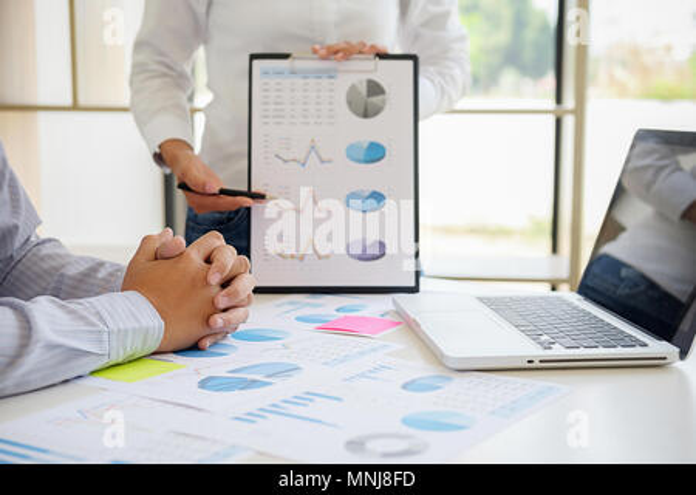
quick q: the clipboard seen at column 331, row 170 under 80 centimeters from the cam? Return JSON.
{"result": false}

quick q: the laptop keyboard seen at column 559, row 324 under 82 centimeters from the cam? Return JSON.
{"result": false}

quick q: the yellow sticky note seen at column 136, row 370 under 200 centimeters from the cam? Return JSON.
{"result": true}

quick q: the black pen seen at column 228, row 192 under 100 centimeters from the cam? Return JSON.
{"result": false}

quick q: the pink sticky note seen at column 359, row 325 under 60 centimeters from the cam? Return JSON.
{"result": false}

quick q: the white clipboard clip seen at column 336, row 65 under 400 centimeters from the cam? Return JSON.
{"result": true}

